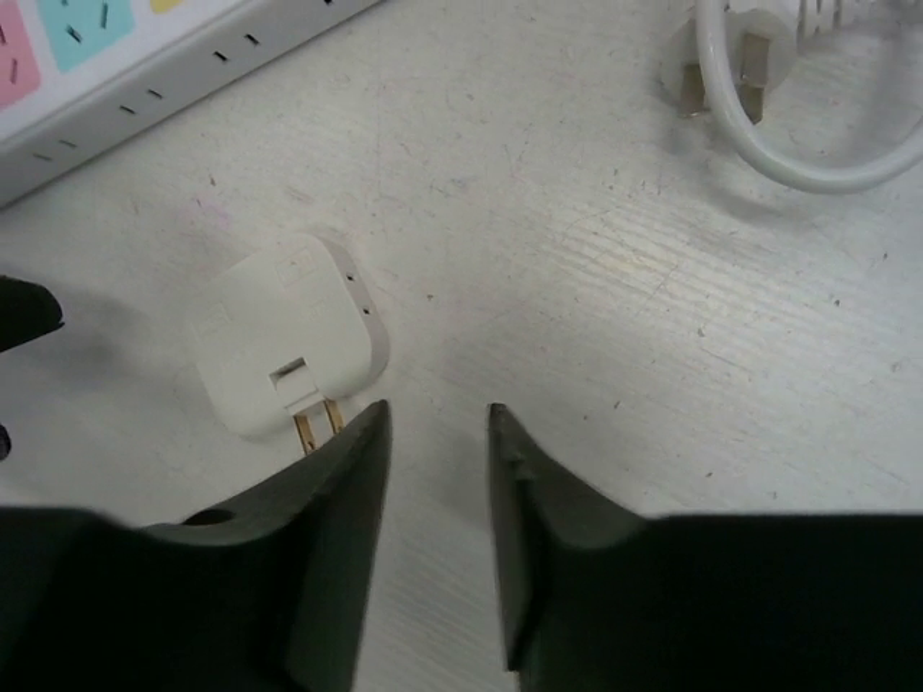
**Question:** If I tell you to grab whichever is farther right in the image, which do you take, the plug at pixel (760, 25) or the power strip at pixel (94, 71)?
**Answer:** the plug

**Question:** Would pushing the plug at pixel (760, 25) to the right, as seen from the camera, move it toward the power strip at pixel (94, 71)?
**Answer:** no

